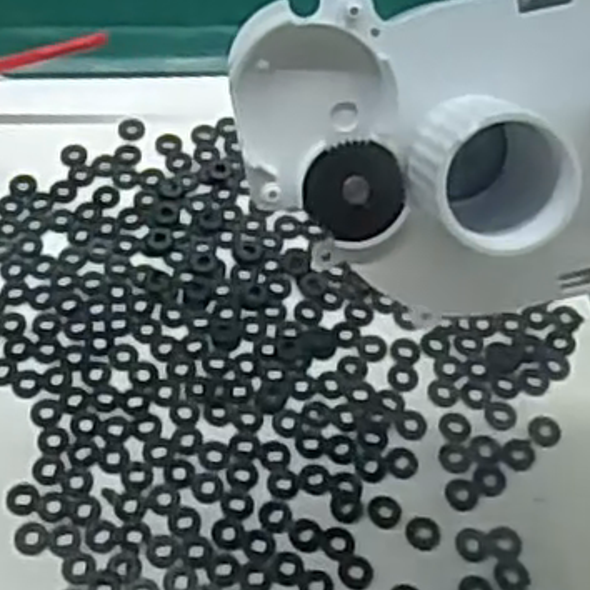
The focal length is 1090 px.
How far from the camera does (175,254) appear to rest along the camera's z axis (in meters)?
0.41

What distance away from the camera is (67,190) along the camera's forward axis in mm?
417

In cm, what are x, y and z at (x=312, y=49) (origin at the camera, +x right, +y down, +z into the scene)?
(0.3, -4.8, 21.0)

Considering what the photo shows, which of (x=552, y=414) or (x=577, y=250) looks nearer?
(x=577, y=250)

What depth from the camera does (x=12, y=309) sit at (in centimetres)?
38.7

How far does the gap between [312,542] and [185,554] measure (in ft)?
0.13

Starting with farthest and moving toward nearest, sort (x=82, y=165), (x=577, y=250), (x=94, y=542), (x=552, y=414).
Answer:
(x=82, y=165) → (x=552, y=414) → (x=94, y=542) → (x=577, y=250)

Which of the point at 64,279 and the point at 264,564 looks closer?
the point at 264,564

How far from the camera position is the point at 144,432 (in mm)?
367

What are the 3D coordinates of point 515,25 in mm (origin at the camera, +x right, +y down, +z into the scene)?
(44, -54, 218)

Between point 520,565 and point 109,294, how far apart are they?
16.6 cm

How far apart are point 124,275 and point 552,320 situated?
156mm

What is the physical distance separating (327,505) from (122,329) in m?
0.10

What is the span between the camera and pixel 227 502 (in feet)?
1.17

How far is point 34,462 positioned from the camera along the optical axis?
0.36 meters

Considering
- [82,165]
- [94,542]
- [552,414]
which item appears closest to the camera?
[94,542]

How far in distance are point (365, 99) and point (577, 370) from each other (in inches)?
8.03

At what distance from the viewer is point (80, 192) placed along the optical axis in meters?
0.42

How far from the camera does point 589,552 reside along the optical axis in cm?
35.7

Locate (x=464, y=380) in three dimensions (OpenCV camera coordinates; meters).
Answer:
(0.058, 0.029, 0.387)

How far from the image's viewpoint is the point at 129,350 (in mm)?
382

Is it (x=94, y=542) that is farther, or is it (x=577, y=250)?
(x=94, y=542)
